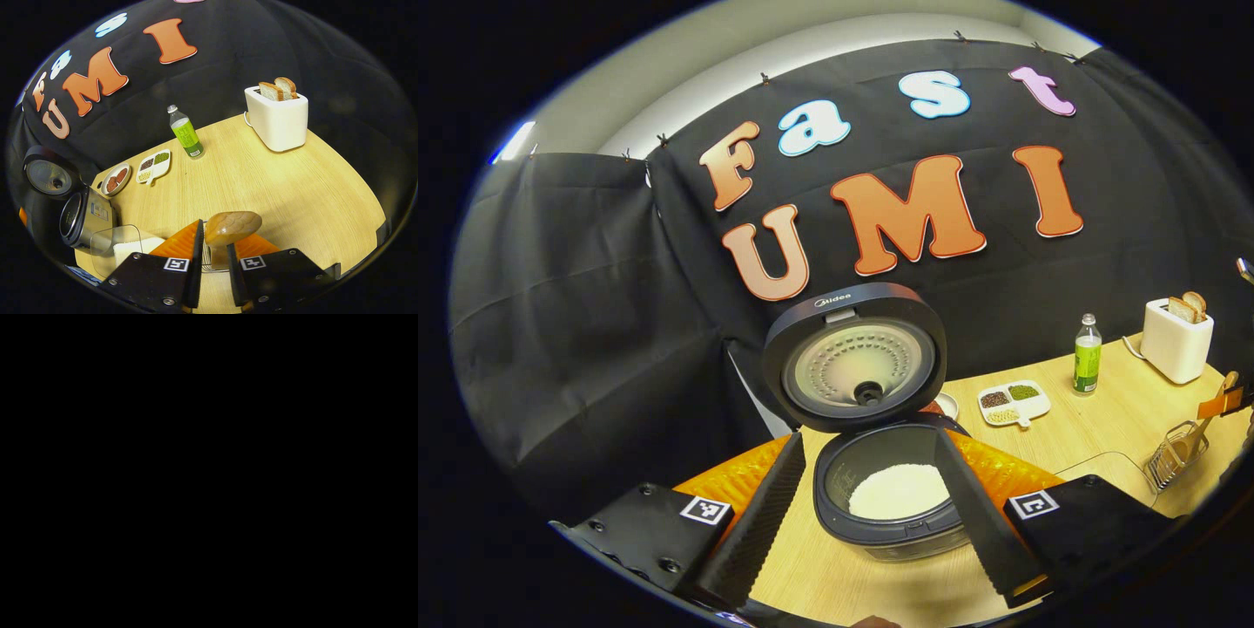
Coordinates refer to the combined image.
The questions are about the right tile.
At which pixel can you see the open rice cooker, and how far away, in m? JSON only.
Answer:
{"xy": [890, 497], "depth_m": 0.337}

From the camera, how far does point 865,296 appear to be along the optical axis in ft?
0.923

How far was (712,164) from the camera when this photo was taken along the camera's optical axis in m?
0.834

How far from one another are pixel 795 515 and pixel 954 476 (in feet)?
1.638

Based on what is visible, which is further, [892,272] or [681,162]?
[681,162]

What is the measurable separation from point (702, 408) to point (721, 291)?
0.499m

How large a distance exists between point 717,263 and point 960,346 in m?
0.900

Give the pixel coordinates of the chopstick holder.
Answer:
(1176,441)

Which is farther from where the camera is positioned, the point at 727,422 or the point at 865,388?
the point at 727,422

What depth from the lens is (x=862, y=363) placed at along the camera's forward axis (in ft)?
1.166

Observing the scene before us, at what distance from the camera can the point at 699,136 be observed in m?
0.822

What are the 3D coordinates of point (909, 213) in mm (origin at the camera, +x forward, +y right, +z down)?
(647, 182, -288)

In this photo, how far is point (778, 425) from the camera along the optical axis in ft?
3.952

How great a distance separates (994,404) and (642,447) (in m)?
0.948

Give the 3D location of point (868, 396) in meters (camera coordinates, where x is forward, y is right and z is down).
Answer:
(0.379, 0.044, 0.133)

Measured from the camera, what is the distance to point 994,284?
0.631 meters

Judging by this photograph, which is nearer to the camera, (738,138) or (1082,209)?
(1082,209)

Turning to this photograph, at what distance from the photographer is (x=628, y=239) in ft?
2.550

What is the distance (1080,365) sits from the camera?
410 mm
